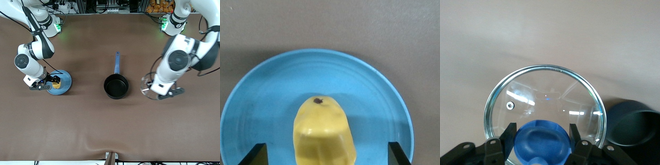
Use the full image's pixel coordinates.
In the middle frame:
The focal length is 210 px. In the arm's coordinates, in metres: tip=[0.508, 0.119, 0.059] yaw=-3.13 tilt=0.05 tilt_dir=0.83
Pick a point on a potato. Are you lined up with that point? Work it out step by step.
Potato: at (324, 143)
Where the gripper would land: (328, 146)
Error right in the image ≈ -0.003 m
Error up in the image ≈ 0.003 m
Image right, in the arm's axes = (cos(yaw), sin(yaw)) = (cos(-3.13), sin(-3.13)) = (-1.000, -0.012)
Image up, in the arm's axes = (-sin(yaw), cos(yaw)) = (0.012, -1.000)
Move = error right × image right + error up × image up = -0.003 × (-1.000, -0.012) + 0.003 × (0.012, -1.000) = (0.003, -0.003) m
New position = tip + move = (0.508, 0.119) + (0.003, -0.003) = (0.511, 0.116) m
Length of the move = √(0.003² + (-0.003)²) = 0.004 m
Lined up (within 0.02 m)? 0.004 < 0.02, so yes
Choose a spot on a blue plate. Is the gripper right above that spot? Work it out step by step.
Blue plate: at (266, 99)
Where the gripper would land: (328, 146)
Error right in the image ≈ -0.069 m
Error up in the image ≈ 0.025 m
Image right, in the arm's axes = (cos(yaw), sin(yaw)) = (cos(-3.13), sin(-3.13)) = (-1.000, -0.012)
Image up, in the arm's axes = (-sin(yaw), cos(yaw)) = (0.012, -1.000)
Move = error right × image right + error up × image up = -0.069 × (-1.000, -0.012) + 0.025 × (0.012, -1.000) = (0.069, -0.024) m
New position = tip + move = (0.508, 0.119) + (0.069, -0.024) = (0.577, 0.095) m
Length of the move = √(0.069² + (-0.024)²) = 0.073 m
Lined up (within 0.02 m)? 0.073 ≥ 0.02, so no
